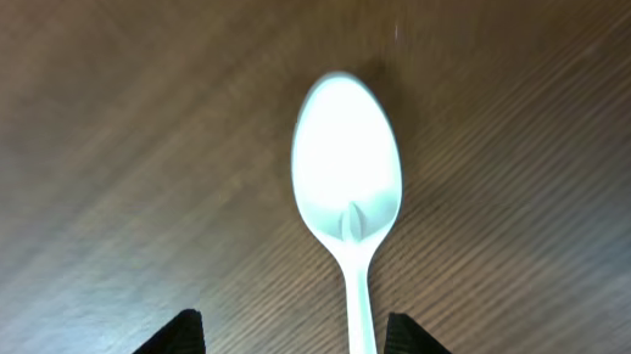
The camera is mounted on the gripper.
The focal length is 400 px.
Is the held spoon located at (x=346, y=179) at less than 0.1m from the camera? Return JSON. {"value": false}
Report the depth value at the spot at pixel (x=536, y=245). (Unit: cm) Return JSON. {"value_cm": 14.4}
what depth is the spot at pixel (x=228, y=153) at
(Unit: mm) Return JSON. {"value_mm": 155}
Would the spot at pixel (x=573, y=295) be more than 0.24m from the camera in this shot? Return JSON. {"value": false}
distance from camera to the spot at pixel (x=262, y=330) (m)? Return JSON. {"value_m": 0.156}
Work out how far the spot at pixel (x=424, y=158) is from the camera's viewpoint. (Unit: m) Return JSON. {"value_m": 0.147}
